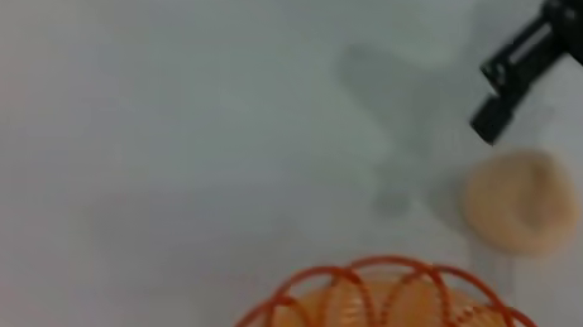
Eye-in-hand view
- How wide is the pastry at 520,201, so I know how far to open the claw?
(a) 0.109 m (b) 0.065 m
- b
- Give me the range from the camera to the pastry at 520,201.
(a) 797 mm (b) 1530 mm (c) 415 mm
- c
